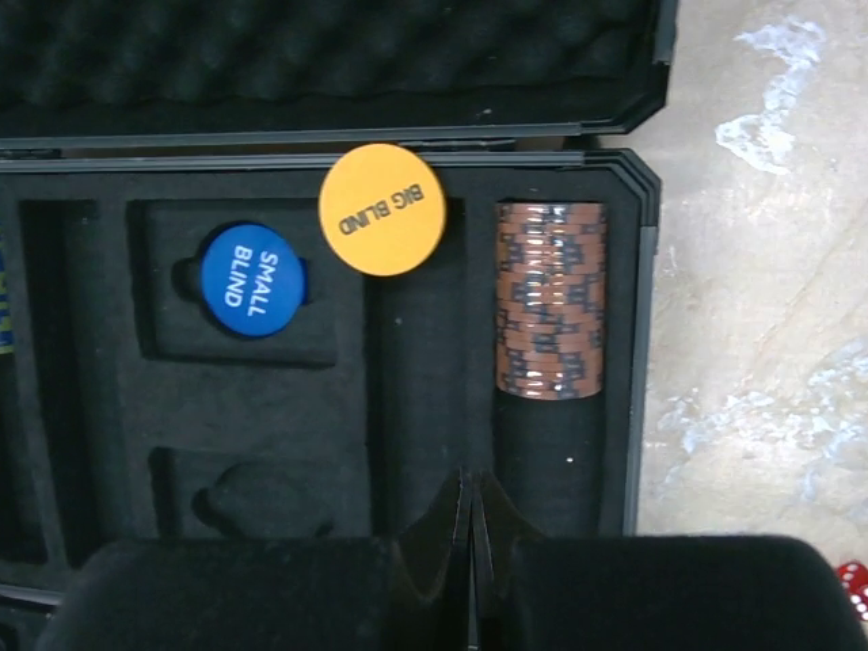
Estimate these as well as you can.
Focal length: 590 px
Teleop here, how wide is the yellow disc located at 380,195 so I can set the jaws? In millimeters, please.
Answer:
48 mm
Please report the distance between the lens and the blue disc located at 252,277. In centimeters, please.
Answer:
25.4 cm
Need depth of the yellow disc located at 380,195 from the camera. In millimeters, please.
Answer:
216 mm
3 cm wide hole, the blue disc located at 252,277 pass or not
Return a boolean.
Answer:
false
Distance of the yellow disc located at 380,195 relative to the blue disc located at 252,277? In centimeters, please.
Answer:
7.7 cm
